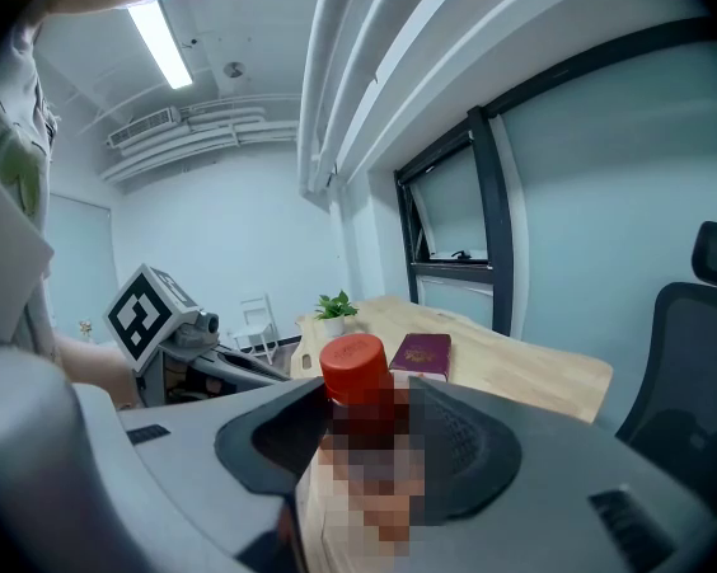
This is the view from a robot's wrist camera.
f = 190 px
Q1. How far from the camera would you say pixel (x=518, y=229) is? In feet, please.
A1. Somewhere near 2.5 ft.

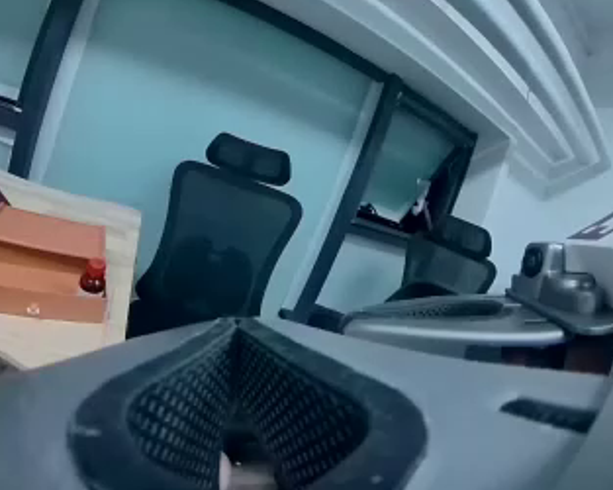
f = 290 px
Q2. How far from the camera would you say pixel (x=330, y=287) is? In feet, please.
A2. Somewhere near 6.8 ft.

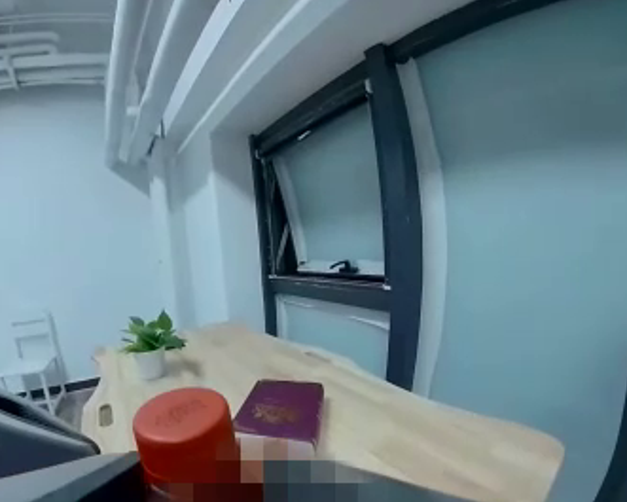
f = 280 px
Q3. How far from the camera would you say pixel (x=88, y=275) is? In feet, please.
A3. Somewhere near 6.3 ft.

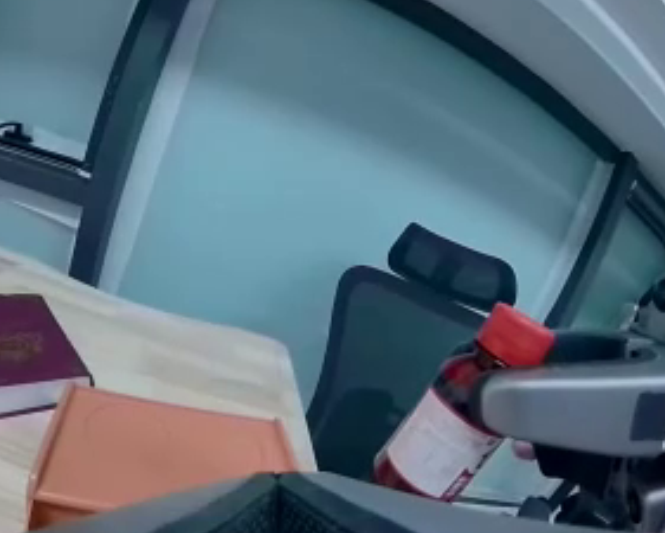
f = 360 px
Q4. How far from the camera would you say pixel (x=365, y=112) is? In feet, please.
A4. Somewhere near 3.6 ft.

